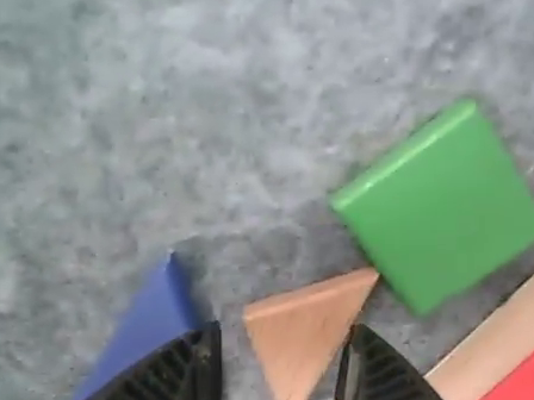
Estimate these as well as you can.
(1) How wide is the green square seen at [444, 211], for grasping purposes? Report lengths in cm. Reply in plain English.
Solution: Side to side, the width of the green square seen at [444, 211] is about 3.5 centimetres.
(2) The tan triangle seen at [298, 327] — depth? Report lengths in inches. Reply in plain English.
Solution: The estimated depth of the tan triangle seen at [298, 327] from the camera is 5.0 inches.
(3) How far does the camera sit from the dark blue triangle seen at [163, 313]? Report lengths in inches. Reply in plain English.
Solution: The dark blue triangle seen at [163, 313] appears at a camera distance of 4.9 inches.
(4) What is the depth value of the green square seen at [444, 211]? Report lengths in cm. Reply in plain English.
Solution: The green square seen at [444, 211] has a depth from the camera of 11.6 centimetres.
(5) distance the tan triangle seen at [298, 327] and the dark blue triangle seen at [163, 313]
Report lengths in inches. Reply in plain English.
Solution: The segment joining the tan triangle seen at [298, 327] and the dark blue triangle seen at [163, 313] has a length of 1.3 inches.
